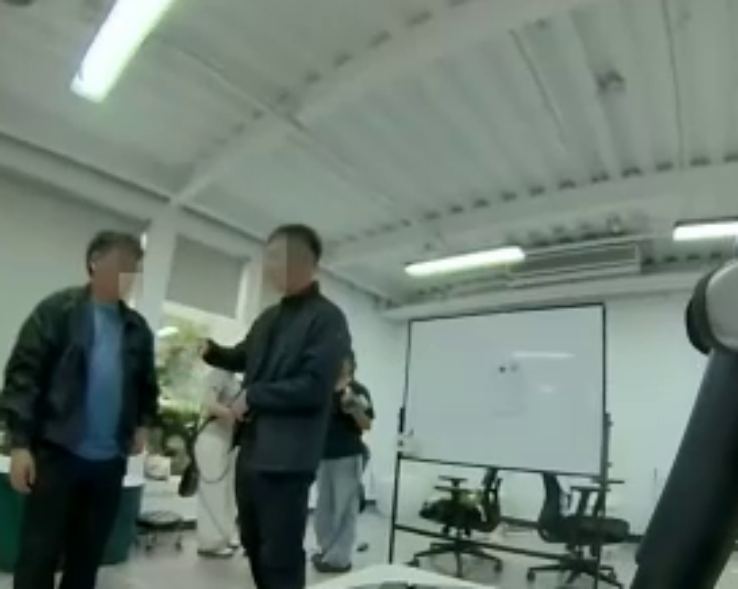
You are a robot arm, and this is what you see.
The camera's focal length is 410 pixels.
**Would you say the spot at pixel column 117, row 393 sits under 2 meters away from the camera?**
yes

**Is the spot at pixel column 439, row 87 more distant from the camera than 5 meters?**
no

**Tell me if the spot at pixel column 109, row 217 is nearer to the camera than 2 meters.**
no

